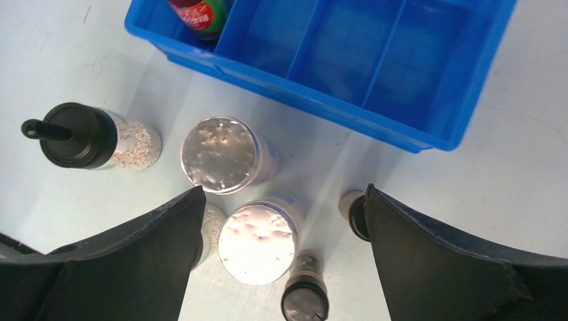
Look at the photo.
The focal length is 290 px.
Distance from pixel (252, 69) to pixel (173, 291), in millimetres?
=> 219 millimetres
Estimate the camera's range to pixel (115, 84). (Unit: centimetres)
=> 37.7 centimetres
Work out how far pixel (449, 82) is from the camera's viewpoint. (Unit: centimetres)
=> 31.9 centimetres
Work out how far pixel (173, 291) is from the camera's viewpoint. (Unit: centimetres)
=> 10.7 centimetres
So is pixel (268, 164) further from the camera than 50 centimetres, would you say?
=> nope
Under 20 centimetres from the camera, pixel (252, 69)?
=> nope
